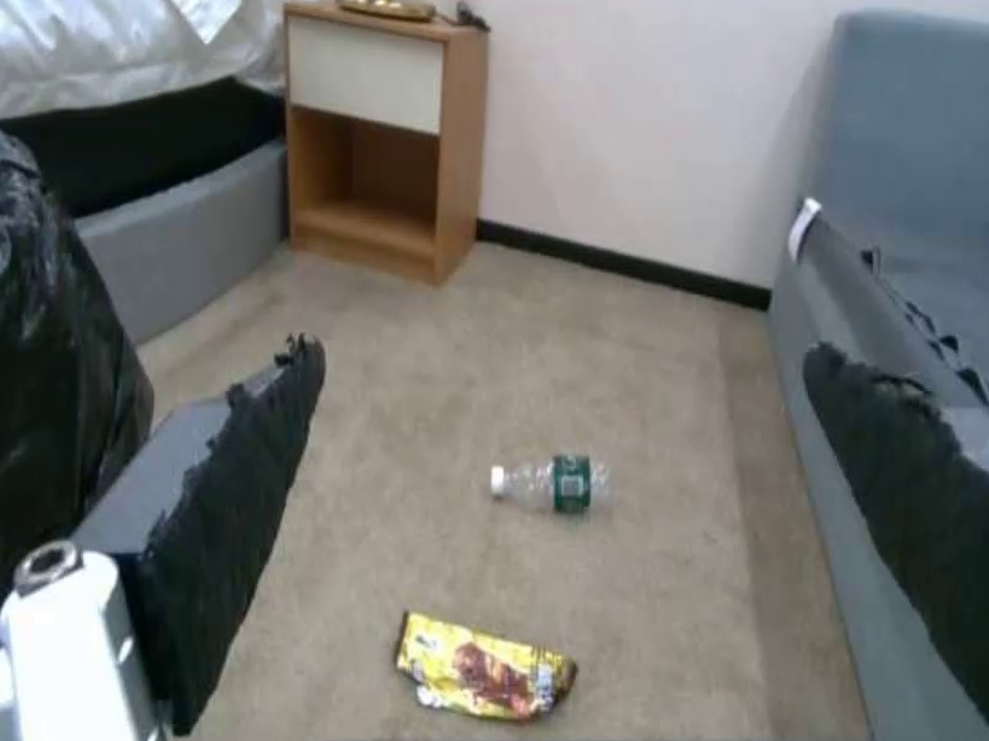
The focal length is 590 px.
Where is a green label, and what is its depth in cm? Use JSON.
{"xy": [572, 484], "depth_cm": 86.6}
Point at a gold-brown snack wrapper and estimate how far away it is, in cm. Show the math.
Location: (484, 677)
Opposite edges: (397, 652), (562, 698)
Apparent span = sqrt((562 - 397)**2 + (698 - 652)**2) = 171 px
Physical span ~ 18.8 cm
Depth = focal length * physical span / apparent span = 590 * 18.8 / 171 = 64.9 cm
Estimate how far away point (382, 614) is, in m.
0.71
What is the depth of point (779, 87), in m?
1.44
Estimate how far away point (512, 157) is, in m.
1.64
